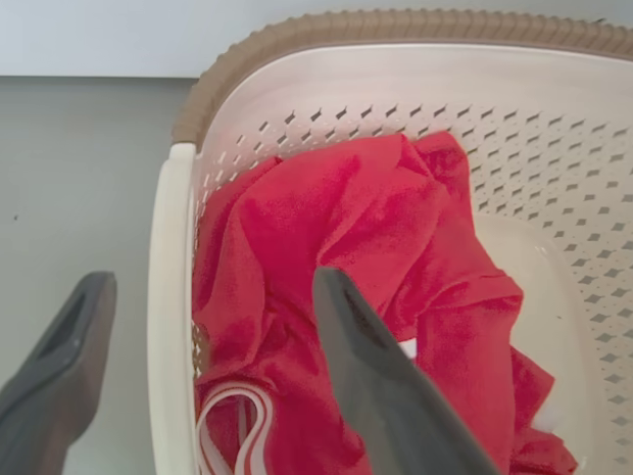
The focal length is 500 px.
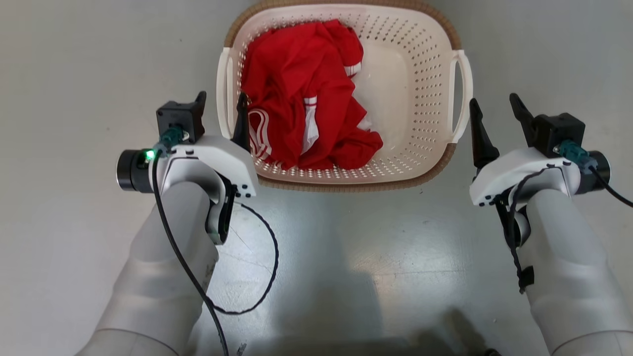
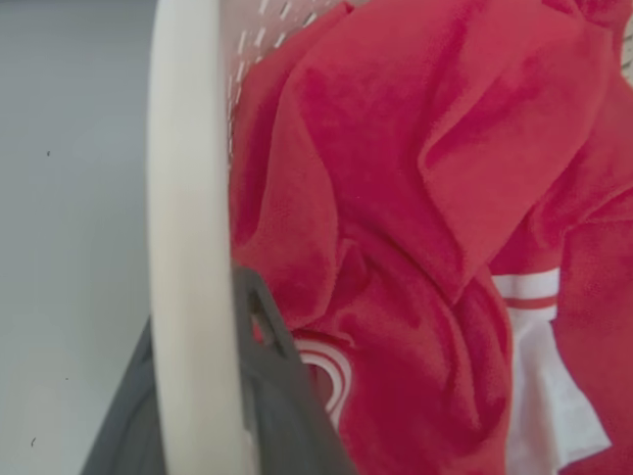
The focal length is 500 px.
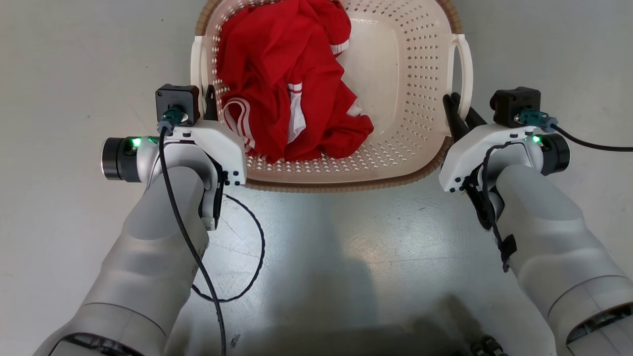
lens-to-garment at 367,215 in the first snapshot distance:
9.8 in
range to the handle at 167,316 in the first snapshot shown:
5.6 in
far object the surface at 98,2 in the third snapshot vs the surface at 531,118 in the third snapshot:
the surface at 98,2 in the third snapshot
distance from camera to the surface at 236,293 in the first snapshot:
8.8 in
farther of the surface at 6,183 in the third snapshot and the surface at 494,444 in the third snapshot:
the surface at 6,183 in the third snapshot
